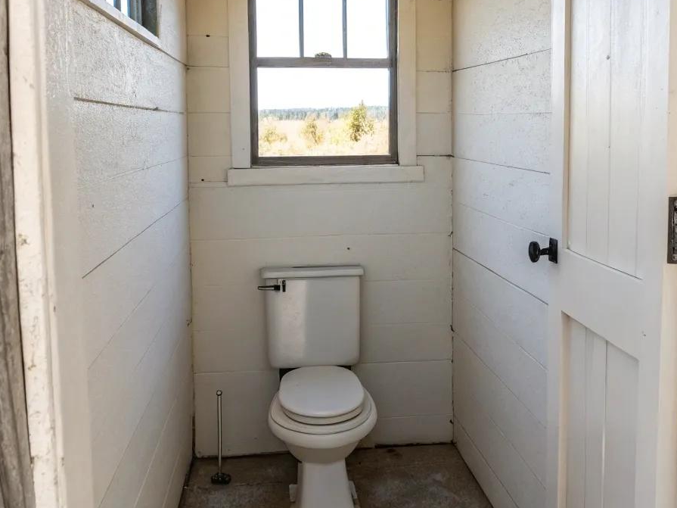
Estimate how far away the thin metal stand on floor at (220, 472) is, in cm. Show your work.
Opposite edges: (221, 390), (220, 486)
True span: about 37.6 cm
Apparent span = sqrt((221 - 220)^2 + (486 - 390)^2) = 96 px
Focal length: about 650 px
Distance from the camera = focal length * true span / apparent span = 650 * 37.6 / 96 = 254.6 cm
